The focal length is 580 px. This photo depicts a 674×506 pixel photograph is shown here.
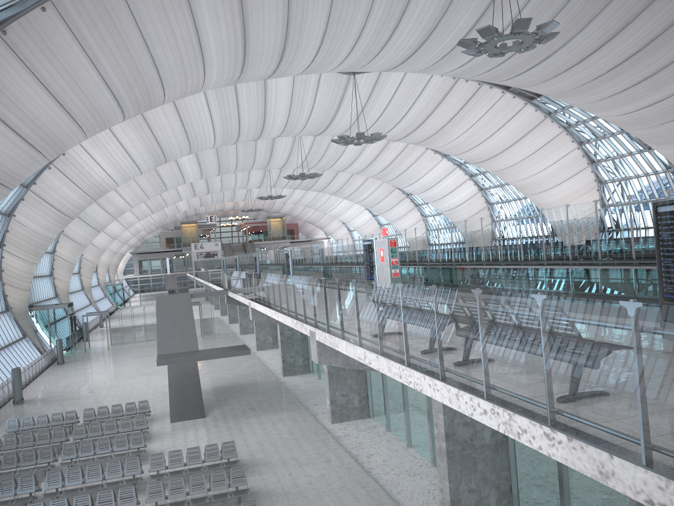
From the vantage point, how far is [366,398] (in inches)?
903

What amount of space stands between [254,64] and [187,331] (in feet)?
44.2

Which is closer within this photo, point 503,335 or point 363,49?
point 503,335

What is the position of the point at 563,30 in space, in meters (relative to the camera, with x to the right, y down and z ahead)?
(11.76, -11.52, 30.28)

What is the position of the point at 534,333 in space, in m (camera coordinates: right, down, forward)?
(1.60, 0.65, 4.74)

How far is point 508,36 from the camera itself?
73.3 feet

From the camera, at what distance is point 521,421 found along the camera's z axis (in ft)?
16.5

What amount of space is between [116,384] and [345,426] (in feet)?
56.0

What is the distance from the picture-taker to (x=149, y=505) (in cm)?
1598

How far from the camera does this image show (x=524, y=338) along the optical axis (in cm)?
488

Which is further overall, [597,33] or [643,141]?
[643,141]

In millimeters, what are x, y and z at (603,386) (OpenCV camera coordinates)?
(1832, 917, 4016)

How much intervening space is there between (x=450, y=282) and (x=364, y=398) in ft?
27.8

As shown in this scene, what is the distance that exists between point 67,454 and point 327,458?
859 centimetres

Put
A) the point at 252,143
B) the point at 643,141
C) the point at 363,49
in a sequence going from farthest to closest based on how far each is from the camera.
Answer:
1. the point at 252,143
2. the point at 643,141
3. the point at 363,49

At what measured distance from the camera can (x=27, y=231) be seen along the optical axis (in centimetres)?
4074

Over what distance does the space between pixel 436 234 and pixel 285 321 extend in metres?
7.44

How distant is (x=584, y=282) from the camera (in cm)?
1106

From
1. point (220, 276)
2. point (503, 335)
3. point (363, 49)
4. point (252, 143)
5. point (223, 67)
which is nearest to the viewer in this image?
point (503, 335)

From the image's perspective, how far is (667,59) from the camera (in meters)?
32.0

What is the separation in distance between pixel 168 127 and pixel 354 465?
3096 cm

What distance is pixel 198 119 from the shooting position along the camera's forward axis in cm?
4215
